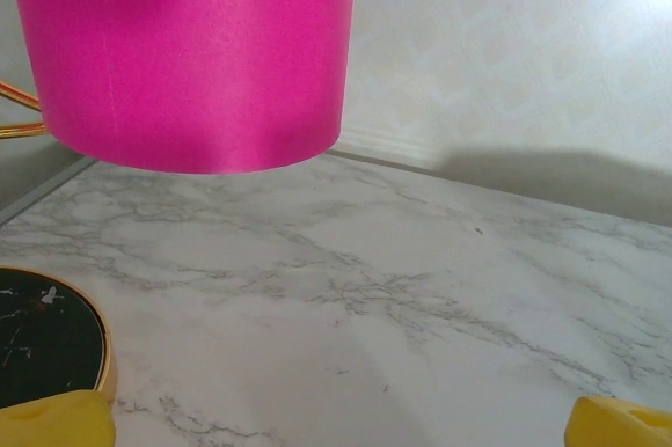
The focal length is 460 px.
1. teleop check: sideways distance from claw to the black-and-gold disc @ [23, 336]? No need to be exact.
6 in left
2. How much more must the gripper move forward for its fingers to be level with the black-and-gold disc @ [23, 336]? No need to be exact.
about 4 in
3. Is the pink goblet @ [187, 81] leftward or rightward of the gripper?
left
4. How should the TCP move vertically in its camera image, up or down, to point straight at the pink goblet @ [187, 81]?
up
